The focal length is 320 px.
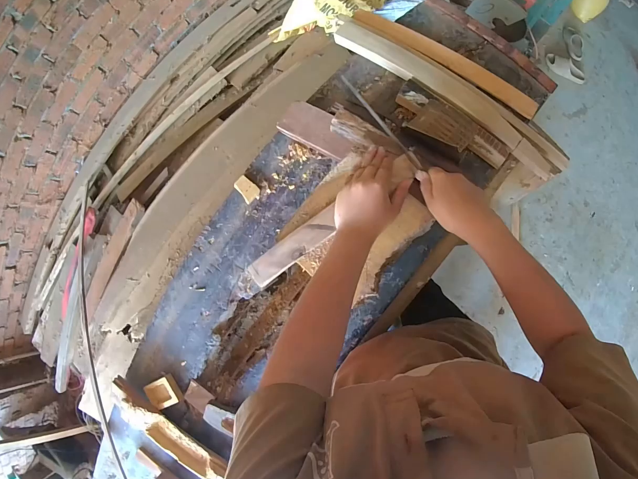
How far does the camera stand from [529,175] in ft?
2.269

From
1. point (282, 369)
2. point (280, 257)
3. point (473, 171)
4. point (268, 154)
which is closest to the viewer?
point (282, 369)

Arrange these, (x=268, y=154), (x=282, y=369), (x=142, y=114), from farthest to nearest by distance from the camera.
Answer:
(x=142, y=114) → (x=268, y=154) → (x=282, y=369)

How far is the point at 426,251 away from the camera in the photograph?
1.939ft

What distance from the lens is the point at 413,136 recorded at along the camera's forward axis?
1.943 feet

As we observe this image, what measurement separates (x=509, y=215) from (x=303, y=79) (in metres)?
0.980

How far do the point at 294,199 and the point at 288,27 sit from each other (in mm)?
854

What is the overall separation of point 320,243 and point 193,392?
19.17 inches

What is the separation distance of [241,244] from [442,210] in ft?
1.369

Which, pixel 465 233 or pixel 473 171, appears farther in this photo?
pixel 473 171

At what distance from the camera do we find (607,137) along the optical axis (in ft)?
3.700

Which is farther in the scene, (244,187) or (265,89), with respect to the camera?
(265,89)

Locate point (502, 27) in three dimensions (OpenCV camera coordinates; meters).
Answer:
(0.669, -0.873, 0.930)

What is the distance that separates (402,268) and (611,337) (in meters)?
1.461

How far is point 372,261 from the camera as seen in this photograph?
45.5 centimetres

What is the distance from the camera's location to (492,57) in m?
0.574

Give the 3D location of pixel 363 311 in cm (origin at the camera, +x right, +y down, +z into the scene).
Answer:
(8.2, 13.6, 60.0)

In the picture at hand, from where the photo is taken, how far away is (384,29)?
0.593 m

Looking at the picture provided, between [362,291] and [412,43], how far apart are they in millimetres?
523

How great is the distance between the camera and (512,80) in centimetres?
57.1

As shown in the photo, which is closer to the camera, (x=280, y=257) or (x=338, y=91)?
(x=280, y=257)

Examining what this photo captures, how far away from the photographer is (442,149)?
1.897 ft

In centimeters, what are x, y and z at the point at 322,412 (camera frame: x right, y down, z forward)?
(-0.4, 16.3, 27.8)
